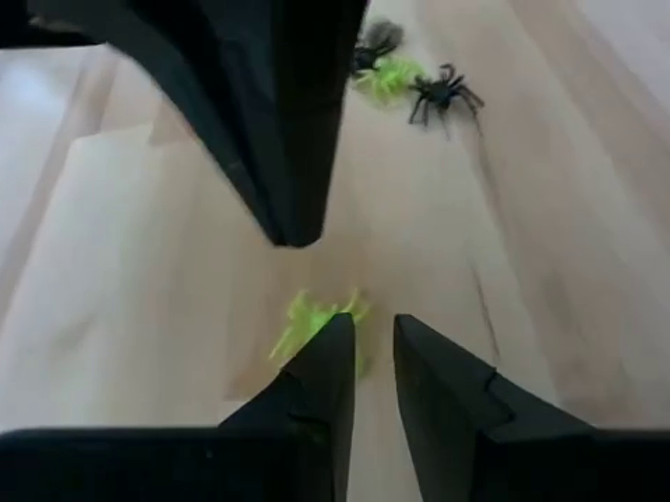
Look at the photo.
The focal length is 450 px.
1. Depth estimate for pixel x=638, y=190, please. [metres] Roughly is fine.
0.14 m
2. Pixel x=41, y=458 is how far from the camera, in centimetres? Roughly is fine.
3 cm
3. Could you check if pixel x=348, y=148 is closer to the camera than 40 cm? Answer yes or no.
yes
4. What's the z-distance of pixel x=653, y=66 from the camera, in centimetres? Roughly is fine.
17 cm
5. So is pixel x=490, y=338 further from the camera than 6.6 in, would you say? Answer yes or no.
no
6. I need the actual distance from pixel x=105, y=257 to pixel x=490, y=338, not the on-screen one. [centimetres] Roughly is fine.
14 cm
